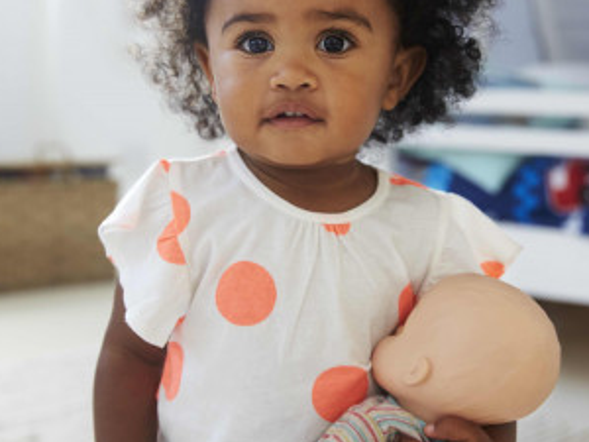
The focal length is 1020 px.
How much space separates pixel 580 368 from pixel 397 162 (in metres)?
0.57

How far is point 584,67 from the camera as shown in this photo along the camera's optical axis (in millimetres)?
2370

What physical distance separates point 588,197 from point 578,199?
2 cm

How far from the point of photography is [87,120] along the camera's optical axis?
3.53 metres

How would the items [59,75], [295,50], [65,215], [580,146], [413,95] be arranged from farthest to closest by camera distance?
[59,75] > [65,215] > [580,146] > [413,95] > [295,50]

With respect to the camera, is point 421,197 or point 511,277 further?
point 511,277

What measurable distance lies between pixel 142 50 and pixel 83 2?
2.73m

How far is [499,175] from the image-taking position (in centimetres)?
207

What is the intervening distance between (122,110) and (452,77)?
9.46 ft

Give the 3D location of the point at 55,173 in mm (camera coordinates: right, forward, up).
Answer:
(-699, 2991, 138)

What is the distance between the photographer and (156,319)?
0.69m

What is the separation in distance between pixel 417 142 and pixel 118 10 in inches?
70.6

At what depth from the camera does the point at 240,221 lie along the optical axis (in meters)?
0.73

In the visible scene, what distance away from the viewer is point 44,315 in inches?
98.7

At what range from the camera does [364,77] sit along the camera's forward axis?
0.72 meters

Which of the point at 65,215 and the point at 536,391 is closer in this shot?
the point at 536,391

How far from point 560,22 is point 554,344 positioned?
2339 mm

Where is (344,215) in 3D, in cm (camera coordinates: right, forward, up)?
(4, 75, 0)

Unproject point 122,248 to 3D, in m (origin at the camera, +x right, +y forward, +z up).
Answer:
(-0.12, 0.73, -0.02)

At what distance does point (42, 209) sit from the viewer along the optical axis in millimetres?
2856

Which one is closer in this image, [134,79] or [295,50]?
[295,50]

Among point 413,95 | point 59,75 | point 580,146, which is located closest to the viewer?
point 413,95

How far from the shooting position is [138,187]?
74 cm
